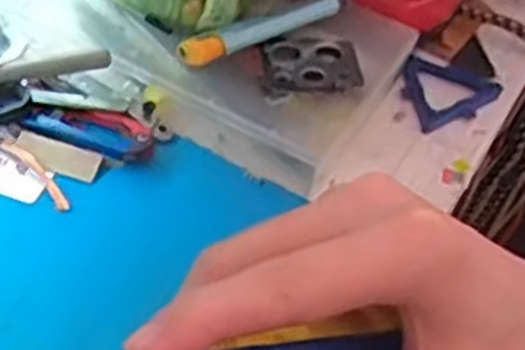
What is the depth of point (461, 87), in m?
0.444
